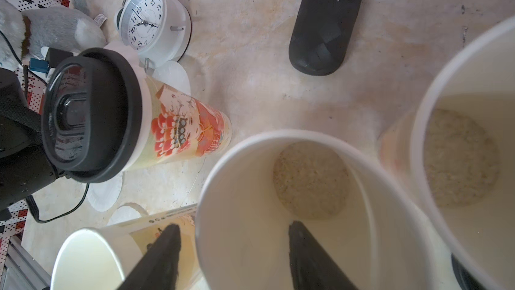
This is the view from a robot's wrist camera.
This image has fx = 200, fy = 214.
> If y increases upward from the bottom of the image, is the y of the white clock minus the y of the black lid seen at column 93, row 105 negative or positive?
positive
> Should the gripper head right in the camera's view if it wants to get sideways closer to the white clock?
no
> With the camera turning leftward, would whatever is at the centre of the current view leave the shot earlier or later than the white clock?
earlier
